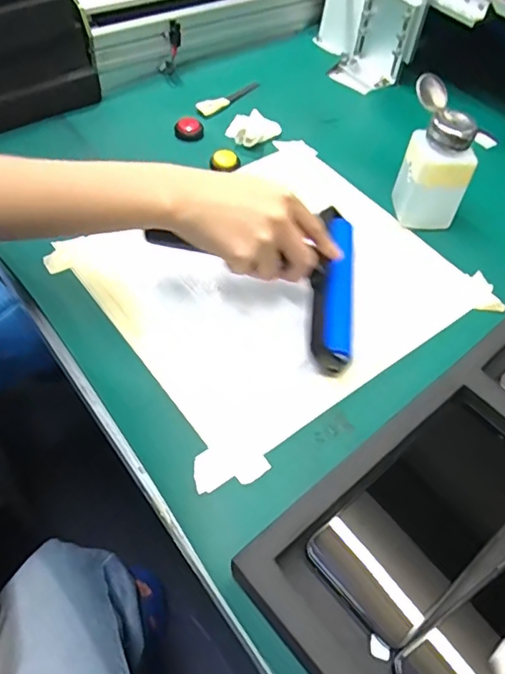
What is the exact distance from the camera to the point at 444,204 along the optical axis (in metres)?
0.509

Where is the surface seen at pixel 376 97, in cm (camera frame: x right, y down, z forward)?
(15.1, -29.0, 65.7)

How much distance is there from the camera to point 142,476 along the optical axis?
0.370 m

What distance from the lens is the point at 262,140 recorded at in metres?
0.592

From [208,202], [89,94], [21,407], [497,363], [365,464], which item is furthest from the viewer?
[21,407]

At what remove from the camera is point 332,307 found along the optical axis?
0.431 metres

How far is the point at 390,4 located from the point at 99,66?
13.79 inches

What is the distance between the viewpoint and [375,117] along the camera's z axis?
2.082ft

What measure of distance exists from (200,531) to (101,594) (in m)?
0.247

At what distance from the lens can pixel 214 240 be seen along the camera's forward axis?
384 mm

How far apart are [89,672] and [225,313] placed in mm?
320

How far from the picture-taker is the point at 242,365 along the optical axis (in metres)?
0.479

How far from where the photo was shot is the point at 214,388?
1.593 feet

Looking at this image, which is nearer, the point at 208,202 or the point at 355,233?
the point at 208,202

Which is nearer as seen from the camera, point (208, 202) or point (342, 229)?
point (208, 202)

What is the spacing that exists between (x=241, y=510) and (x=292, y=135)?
43.3 cm

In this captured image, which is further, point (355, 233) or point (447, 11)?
point (447, 11)

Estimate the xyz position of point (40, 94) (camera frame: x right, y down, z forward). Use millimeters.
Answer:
(-228, -261, 581)

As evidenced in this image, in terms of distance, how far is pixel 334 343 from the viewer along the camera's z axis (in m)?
0.409

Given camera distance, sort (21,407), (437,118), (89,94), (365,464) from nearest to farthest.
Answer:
1. (365,464)
2. (437,118)
3. (89,94)
4. (21,407)

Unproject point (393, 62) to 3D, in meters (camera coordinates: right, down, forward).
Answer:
(0.175, -0.340, 0.670)

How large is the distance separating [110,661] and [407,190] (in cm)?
50.1

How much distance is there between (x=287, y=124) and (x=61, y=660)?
57.5 centimetres
